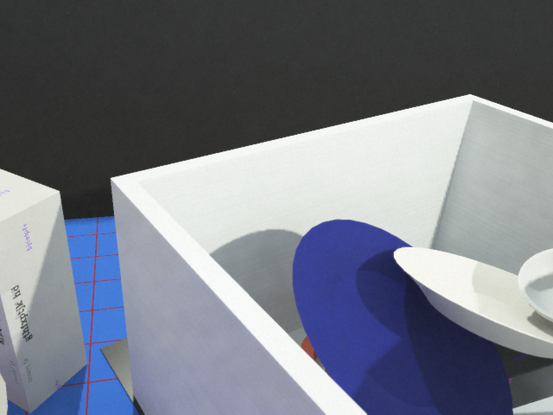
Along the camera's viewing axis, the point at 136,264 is thirty-seven centimetres out.
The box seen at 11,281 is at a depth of forty centimetres.
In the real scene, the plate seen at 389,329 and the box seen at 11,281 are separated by twenty-eight centimetres, point to point.
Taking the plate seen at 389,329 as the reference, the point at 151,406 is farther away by six centimetres.
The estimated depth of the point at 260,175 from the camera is forty-four centimetres.
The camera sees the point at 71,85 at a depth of ninety-one centimetres.
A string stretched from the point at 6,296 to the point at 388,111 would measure eighty-six centimetres.
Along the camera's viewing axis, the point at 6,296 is forty centimetres out.
